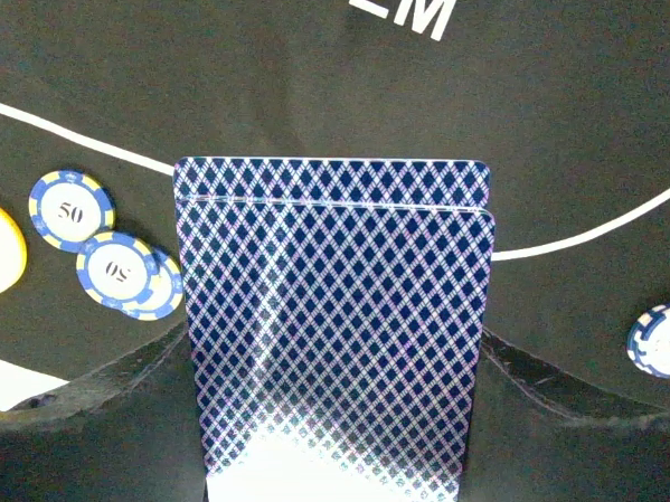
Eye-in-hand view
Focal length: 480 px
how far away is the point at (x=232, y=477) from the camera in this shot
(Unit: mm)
114 millimeters

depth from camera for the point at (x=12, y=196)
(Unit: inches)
8.9 inches

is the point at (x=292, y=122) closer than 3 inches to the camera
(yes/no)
no

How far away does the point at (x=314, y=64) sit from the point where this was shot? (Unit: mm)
208 millimeters

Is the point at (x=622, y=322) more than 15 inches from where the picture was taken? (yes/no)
no

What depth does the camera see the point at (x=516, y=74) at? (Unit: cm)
20.9 centimeters

